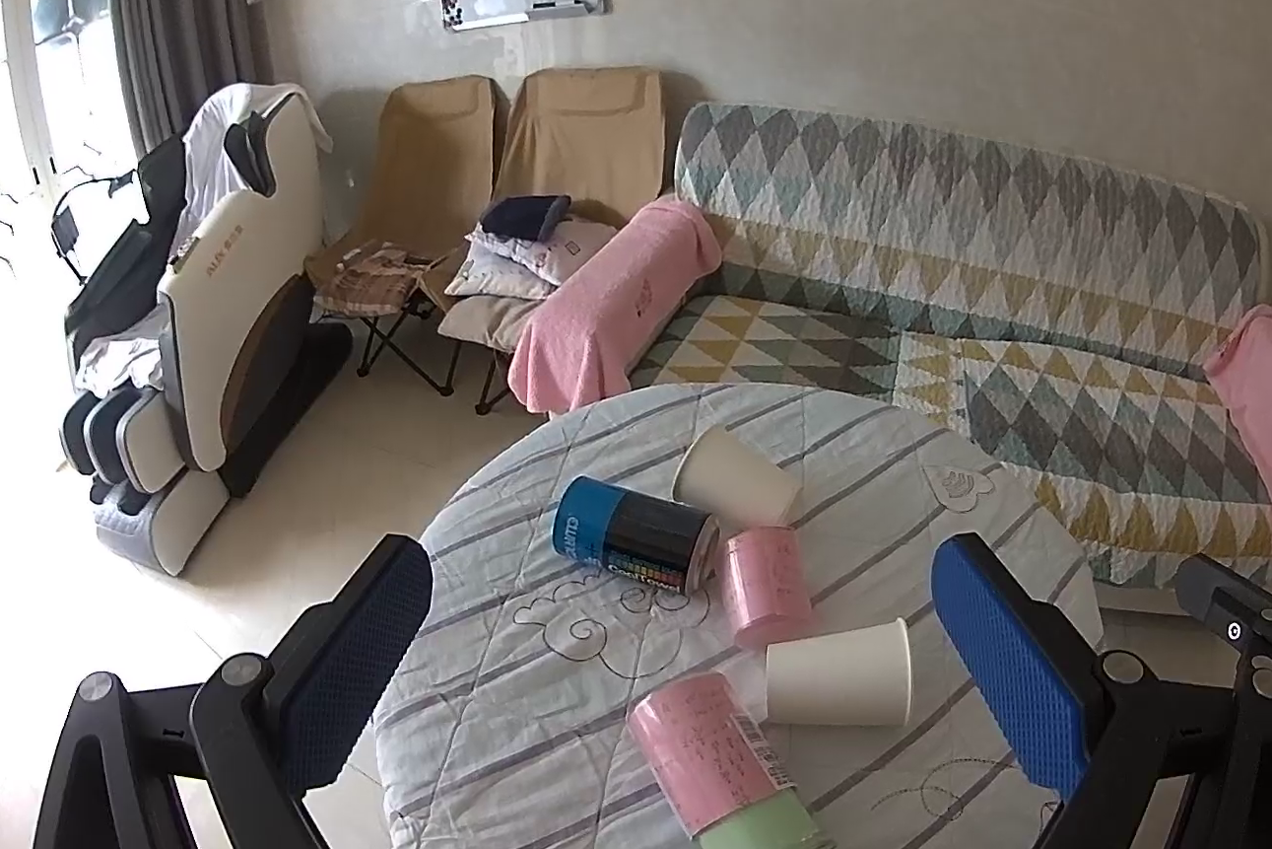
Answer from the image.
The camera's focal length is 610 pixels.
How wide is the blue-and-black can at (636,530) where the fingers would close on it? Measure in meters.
Approximately 0.061 meters.
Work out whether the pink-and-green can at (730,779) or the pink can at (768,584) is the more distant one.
The pink can.
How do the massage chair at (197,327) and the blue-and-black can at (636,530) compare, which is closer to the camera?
The blue-and-black can.
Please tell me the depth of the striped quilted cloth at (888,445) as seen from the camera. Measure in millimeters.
Approximately 545 millimeters.
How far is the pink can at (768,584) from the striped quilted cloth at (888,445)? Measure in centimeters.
Approximately 23.3 centimeters.
